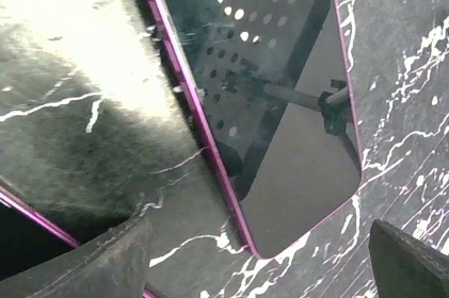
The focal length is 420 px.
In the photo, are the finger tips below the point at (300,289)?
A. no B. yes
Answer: A. no
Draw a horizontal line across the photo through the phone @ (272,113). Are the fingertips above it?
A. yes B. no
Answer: B. no
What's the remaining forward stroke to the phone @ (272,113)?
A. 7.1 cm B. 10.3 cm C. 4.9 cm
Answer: C. 4.9 cm
